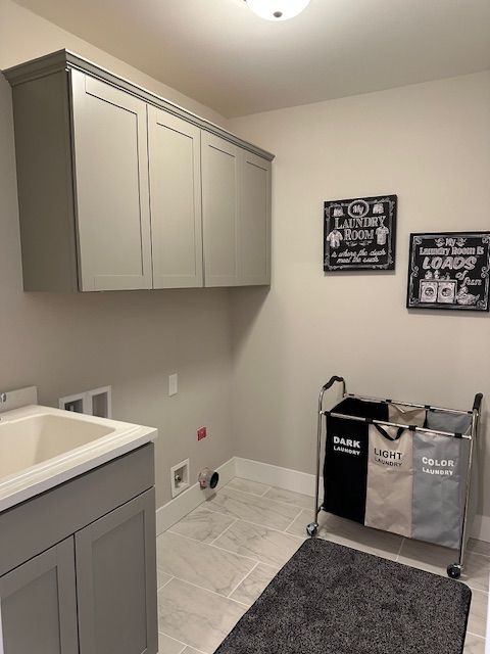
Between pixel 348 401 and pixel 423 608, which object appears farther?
pixel 348 401

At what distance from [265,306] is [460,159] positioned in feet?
4.73

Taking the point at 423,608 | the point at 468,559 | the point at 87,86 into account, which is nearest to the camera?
the point at 87,86

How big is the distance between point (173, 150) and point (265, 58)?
26.0 inches

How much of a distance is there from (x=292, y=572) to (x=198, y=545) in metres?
0.56

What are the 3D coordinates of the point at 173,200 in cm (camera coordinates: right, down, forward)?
(-34, -60, 216)

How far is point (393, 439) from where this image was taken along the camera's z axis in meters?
2.33

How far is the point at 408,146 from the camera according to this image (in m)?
2.60

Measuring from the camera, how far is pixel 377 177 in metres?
2.70

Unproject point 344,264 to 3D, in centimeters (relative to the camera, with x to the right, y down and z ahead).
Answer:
(61, -39, 281)

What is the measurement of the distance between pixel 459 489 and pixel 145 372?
67.0 inches

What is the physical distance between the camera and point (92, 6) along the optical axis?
5.88 ft

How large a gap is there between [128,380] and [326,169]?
5.72 ft

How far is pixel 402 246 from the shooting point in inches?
104

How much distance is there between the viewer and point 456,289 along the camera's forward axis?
2.51m

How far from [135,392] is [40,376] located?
60 centimetres

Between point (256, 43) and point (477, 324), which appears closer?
point (256, 43)

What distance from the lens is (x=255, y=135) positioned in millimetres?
3055

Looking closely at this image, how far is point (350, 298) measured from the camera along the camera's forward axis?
284 centimetres

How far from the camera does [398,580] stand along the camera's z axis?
2227 millimetres

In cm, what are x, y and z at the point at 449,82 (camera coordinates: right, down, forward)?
(110, -131, 246)

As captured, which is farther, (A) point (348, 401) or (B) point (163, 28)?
(A) point (348, 401)

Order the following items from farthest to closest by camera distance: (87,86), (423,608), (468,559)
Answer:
(468,559) → (423,608) → (87,86)
